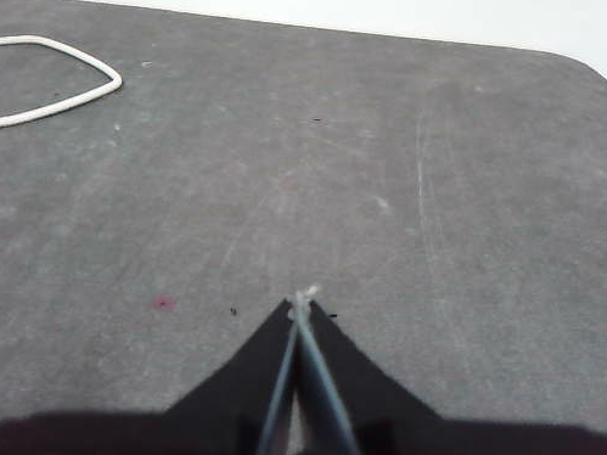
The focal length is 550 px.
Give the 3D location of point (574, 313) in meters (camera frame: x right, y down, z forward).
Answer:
(0.156, 0.049, 0.319)

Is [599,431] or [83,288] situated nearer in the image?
[599,431]

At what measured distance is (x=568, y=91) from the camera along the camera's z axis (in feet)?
2.051

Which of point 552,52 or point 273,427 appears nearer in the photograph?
point 273,427

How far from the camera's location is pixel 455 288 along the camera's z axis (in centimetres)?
32.3

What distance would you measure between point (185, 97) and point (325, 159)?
15.0 centimetres

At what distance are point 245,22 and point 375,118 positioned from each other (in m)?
0.285

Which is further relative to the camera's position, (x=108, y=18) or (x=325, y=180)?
(x=108, y=18)

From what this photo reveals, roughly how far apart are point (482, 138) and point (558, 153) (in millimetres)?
68

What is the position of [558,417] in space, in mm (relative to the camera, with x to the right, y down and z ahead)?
(118, 88, 258)

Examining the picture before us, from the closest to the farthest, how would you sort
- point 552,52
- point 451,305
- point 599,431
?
point 599,431, point 451,305, point 552,52

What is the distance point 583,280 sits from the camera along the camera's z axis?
0.345 meters

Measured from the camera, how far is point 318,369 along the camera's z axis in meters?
0.098

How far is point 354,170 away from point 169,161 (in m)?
0.139

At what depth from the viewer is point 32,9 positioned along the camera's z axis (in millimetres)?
631

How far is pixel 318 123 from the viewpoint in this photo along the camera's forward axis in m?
0.483

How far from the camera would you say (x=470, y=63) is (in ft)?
2.184

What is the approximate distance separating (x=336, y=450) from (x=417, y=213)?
31.1cm

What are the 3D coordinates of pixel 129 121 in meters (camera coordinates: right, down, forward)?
(-0.140, -0.086, 0.441)

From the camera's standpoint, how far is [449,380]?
0.269m

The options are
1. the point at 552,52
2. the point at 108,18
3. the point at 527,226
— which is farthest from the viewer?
the point at 552,52

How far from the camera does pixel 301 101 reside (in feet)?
1.692

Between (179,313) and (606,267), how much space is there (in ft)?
0.893
